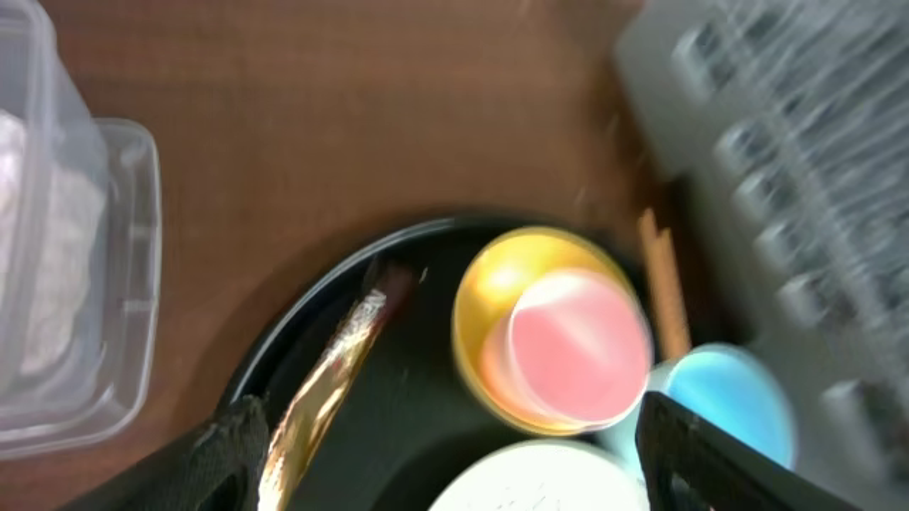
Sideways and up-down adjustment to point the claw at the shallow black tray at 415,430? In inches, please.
Jog 1.0 inches to the left and 5.8 inches down.
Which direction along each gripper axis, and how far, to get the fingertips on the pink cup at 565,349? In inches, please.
Measured from the fingertips in the gripper's frame, the pink cup at 565,349 lies 2.2 inches to the right, 3.0 inches down and 4.8 inches forward.
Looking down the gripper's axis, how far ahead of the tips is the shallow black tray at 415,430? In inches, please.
Approximately 5.3 inches.
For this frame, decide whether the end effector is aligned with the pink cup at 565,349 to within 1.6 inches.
no
